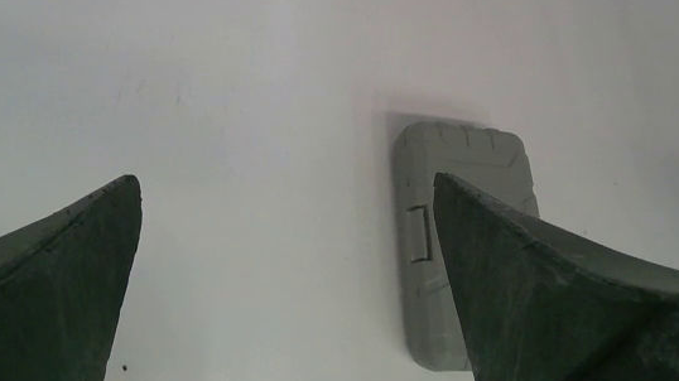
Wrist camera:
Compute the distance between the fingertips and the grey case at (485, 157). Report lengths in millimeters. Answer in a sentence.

From the fingertips, the distance to the grey case at (485, 157) comes to 327 millimeters.

